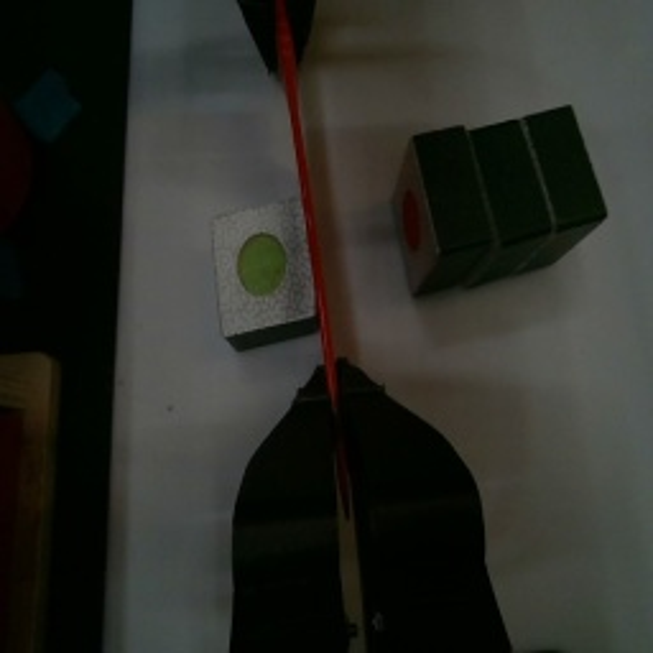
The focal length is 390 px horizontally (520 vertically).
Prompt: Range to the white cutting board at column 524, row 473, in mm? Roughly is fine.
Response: ~145 mm

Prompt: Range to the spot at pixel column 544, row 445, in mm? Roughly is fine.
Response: ~147 mm

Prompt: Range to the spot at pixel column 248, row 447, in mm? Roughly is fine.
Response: ~145 mm

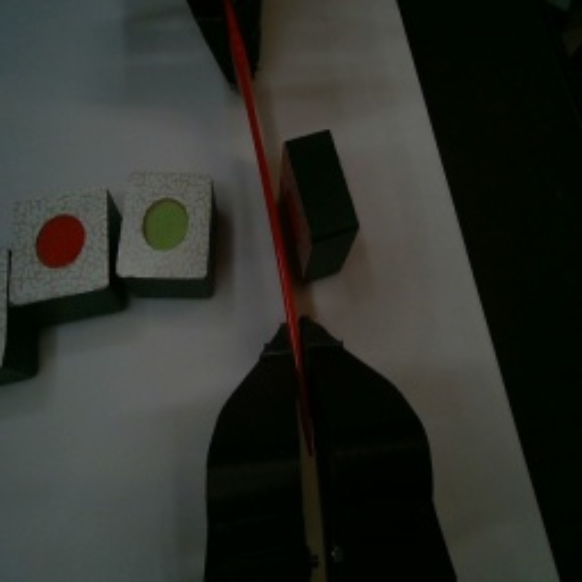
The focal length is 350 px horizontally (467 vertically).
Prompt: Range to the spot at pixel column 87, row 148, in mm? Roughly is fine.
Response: ~152 mm

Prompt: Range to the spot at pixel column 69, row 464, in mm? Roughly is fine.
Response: ~124 mm

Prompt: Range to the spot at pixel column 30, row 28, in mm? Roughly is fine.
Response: ~163 mm

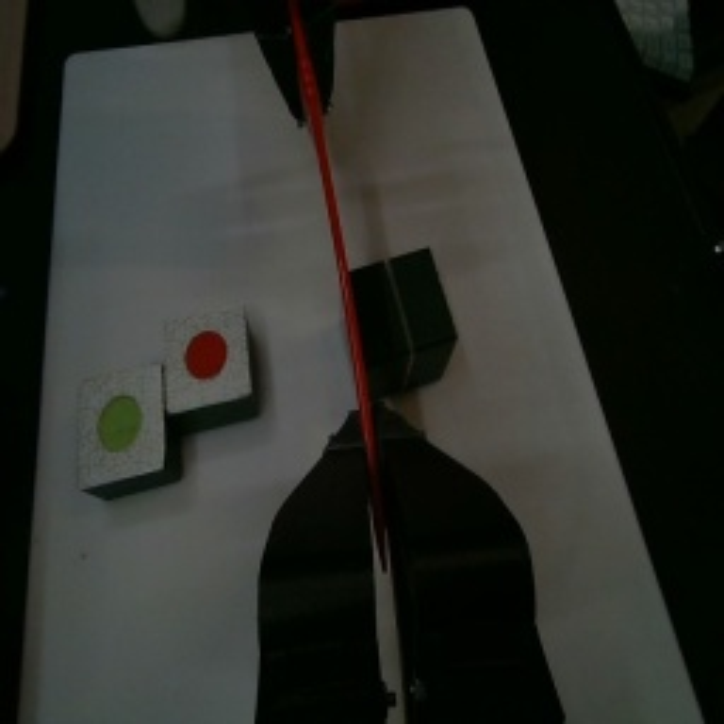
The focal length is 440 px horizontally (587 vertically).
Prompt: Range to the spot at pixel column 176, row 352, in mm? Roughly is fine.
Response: ~169 mm

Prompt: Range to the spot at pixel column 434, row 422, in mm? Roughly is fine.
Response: ~188 mm

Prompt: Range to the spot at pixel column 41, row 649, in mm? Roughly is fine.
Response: ~156 mm

